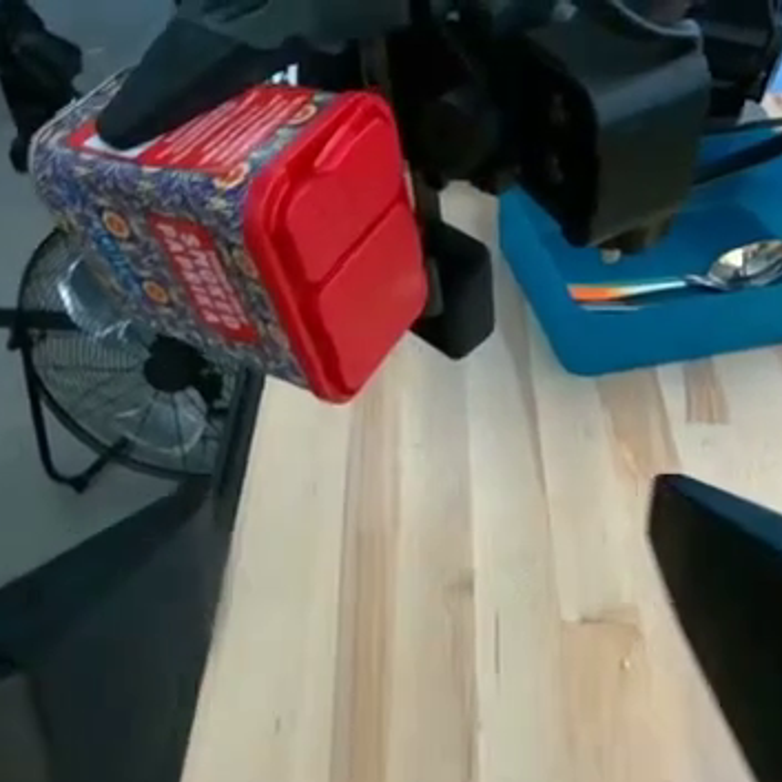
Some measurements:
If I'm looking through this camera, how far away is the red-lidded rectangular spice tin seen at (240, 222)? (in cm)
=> roughly 14.4 centimeters
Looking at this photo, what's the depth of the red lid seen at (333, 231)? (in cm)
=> roughly 15.6 centimeters
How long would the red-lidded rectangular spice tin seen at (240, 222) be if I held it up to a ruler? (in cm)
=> roughly 9.4 centimeters
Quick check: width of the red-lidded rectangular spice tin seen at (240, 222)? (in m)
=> roughly 0.064 meters
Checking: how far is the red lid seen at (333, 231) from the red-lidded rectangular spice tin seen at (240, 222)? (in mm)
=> roughly 21 millimeters
